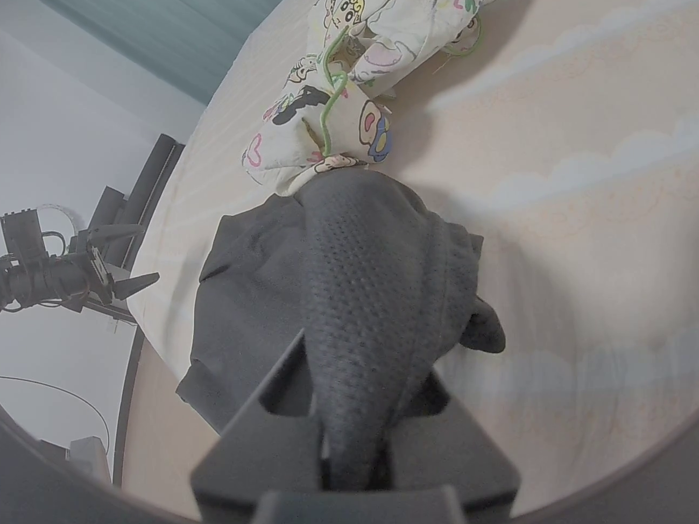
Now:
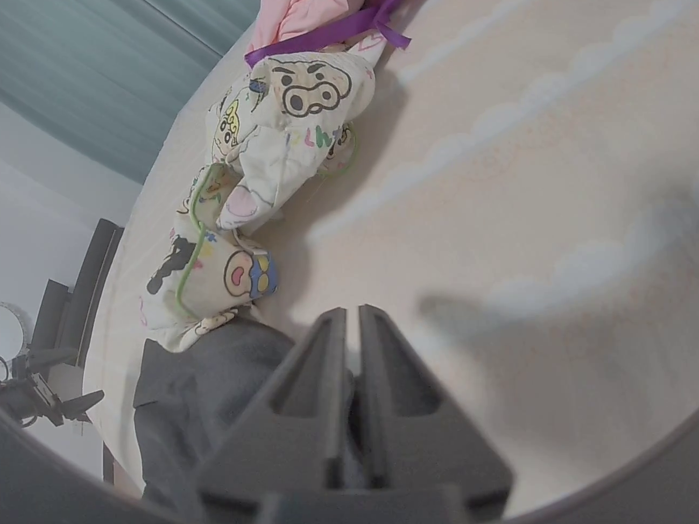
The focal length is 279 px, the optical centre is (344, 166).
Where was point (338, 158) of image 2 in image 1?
[462, 43]
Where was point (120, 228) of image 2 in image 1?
[180, 144]
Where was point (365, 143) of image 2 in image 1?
[491, 31]
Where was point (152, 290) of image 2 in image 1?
[280, 121]
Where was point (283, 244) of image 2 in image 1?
[399, 115]
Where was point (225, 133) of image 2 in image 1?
[346, 13]
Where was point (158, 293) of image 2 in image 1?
[288, 122]
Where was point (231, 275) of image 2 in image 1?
[365, 118]
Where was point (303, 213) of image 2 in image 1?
[421, 90]
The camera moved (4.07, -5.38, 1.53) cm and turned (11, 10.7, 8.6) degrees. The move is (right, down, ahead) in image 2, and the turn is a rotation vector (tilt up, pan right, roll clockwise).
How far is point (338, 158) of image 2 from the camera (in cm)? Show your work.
Match in image 1: (462, 43)
Lens distortion: too large to triangulate
Estimated depth ≈ 18.2 cm
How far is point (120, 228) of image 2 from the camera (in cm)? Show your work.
Match in image 1: (180, 144)
Lens distortion: too large to triangulate
Estimated depth ≈ 195.7 cm
